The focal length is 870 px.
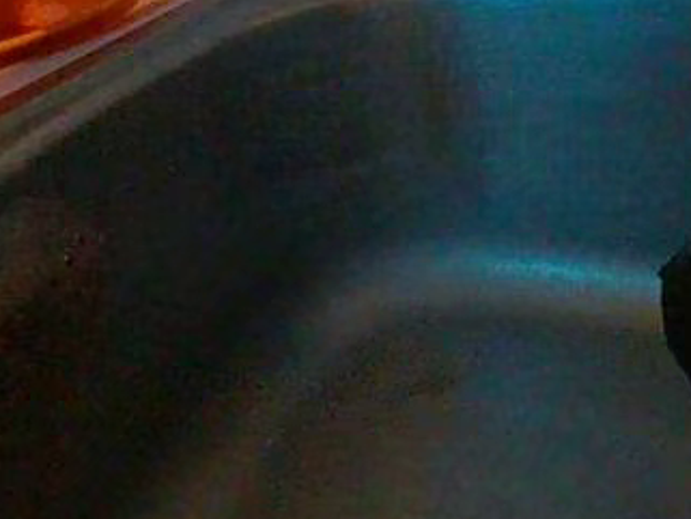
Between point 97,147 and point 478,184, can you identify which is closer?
point 97,147

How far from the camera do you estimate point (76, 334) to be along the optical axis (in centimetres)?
8.7

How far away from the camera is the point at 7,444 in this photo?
7.4cm

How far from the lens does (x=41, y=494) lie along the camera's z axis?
8.0 centimetres

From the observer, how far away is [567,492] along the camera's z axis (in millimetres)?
336

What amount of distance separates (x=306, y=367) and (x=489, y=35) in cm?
17.7

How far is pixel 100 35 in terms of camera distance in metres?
0.364

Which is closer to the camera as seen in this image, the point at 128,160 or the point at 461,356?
the point at 128,160

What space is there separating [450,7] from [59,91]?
184mm

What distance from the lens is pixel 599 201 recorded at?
407 mm

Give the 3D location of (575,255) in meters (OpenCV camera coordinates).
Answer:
(0.112, -0.003, 0.420)

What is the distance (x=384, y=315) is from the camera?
0.428 m

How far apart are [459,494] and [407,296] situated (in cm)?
11.5

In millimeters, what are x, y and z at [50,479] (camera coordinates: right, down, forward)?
(-28, 20, 82)

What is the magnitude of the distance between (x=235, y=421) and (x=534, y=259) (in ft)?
0.543

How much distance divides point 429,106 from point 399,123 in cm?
1.7

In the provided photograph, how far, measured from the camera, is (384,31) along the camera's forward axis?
39.7 cm

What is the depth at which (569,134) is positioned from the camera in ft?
1.308

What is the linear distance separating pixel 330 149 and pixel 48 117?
14.9 centimetres

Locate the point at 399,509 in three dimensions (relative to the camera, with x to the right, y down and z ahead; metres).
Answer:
(0.021, 0.096, 0.342)

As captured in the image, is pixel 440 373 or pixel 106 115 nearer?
pixel 106 115
